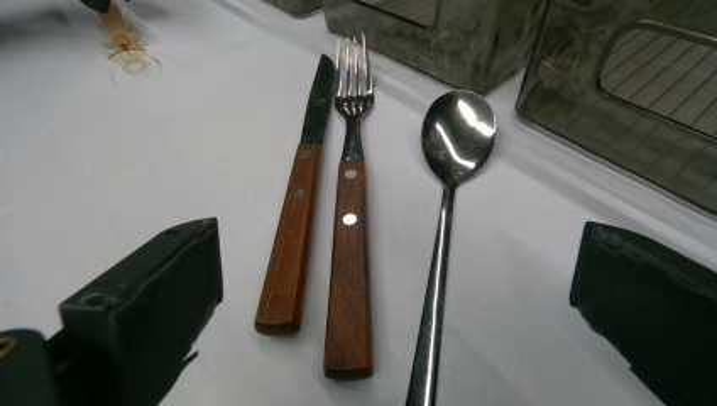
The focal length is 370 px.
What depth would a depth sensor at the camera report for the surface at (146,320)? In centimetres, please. about 6.1 centimetres
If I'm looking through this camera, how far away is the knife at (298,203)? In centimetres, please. about 16.1 centimetres
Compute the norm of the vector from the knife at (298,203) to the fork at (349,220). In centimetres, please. about 2.5 centimetres
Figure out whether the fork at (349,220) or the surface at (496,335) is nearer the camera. the surface at (496,335)
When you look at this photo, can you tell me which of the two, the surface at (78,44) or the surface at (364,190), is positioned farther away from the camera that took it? the surface at (78,44)
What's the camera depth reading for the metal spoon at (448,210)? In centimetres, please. about 16.3 centimetres
